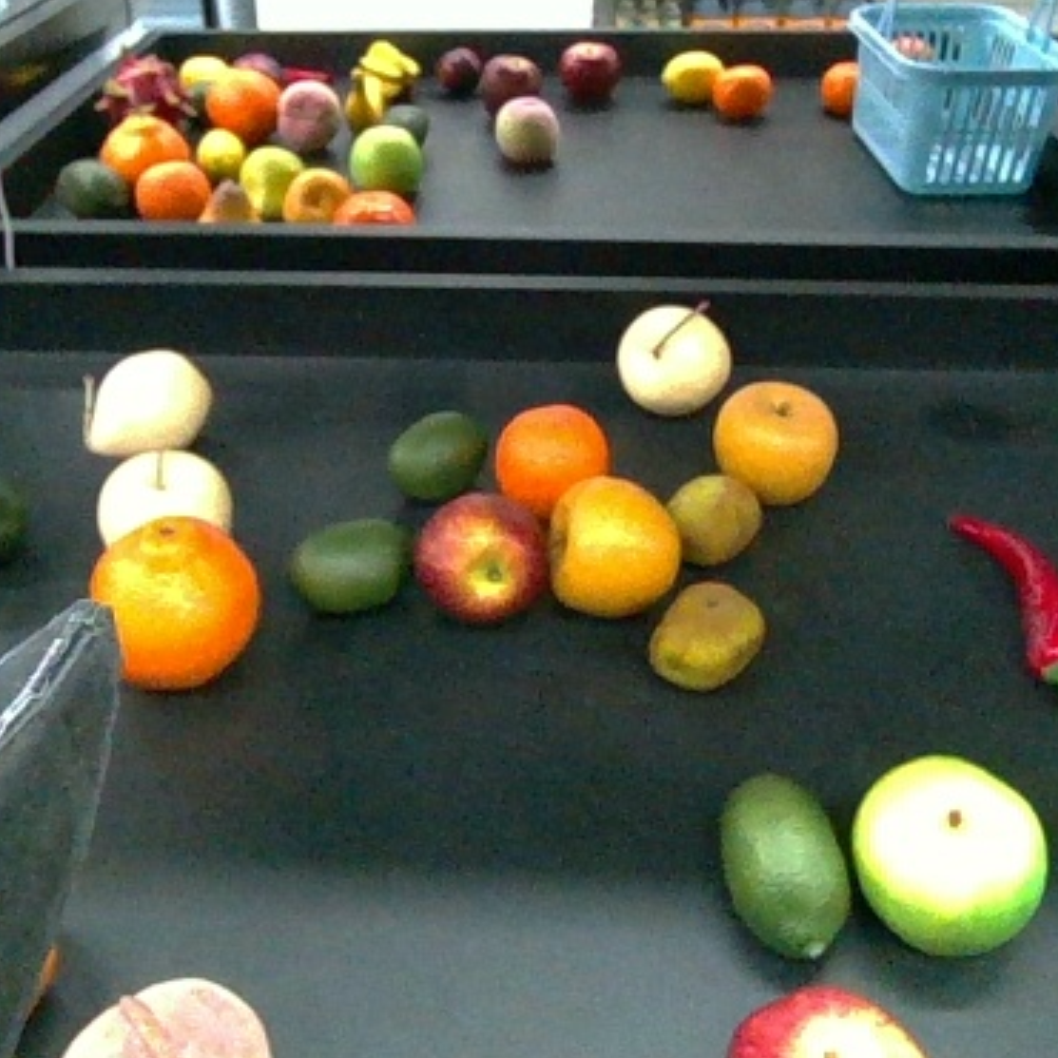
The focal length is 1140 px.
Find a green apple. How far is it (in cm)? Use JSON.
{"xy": [951, 856], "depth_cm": 50.4}
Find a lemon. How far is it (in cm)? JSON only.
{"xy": [691, 72], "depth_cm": 161.8}
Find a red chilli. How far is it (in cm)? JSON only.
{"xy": [1053, 628], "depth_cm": 67.5}
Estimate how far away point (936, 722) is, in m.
0.642
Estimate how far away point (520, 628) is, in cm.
70.6
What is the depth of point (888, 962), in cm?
52.0
